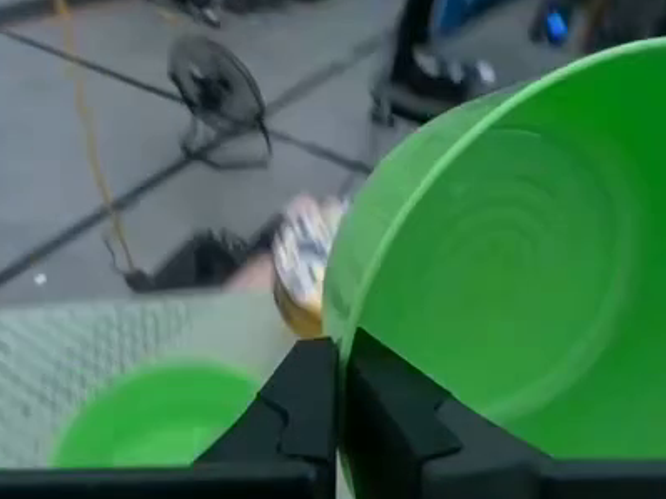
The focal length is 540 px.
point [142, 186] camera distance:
2.02 meters.
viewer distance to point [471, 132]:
0.09 meters.
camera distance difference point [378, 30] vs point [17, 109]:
1.55 meters.
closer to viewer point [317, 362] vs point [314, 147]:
Point [317, 362].
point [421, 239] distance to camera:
0.13 meters.
